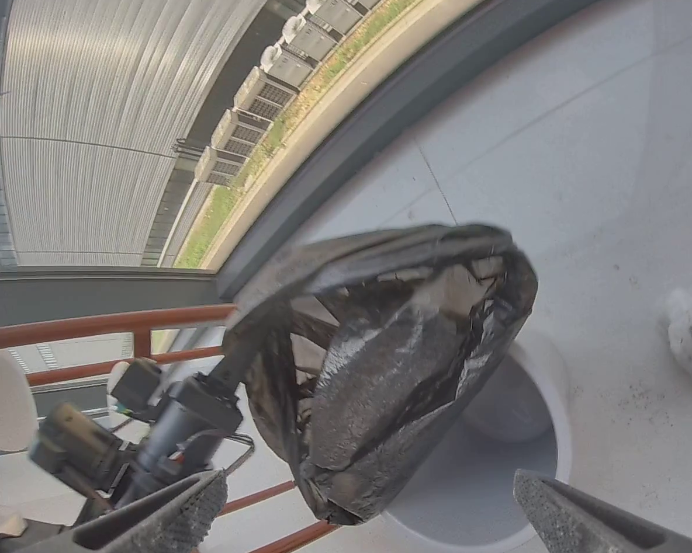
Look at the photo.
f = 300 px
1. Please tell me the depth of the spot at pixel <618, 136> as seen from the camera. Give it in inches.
Roughly 12.1 in
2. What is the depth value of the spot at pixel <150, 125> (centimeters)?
Roughly 52.4 cm
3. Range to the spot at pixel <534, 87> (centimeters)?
Roughly 39.3 cm
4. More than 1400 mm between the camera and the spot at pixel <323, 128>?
No
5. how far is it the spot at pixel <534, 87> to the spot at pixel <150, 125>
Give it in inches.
Roughly 26.6 in
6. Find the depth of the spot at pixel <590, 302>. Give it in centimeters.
Roughly 32.6 cm
